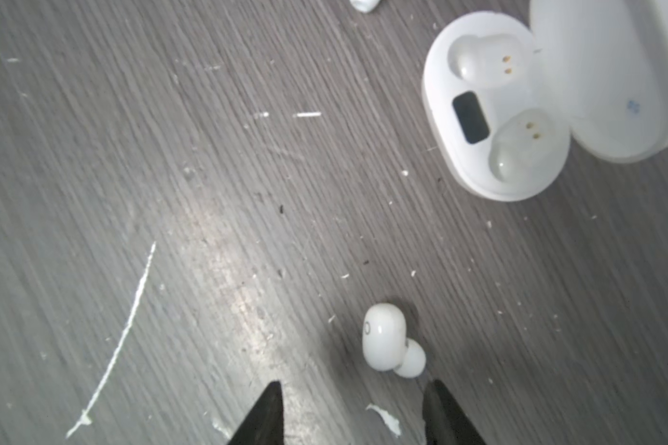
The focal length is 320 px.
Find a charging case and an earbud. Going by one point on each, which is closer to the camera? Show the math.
Charging case: at (604, 75), depth ≈ 8.9 cm
Earbud: at (392, 352), depth ≈ 11.8 cm
Depths: 8.9 < 11.8
Answer: charging case
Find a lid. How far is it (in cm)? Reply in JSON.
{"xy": [614, 23], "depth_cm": 8.1}
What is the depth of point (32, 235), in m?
0.127
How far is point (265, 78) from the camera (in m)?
0.125
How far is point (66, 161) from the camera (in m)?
0.127
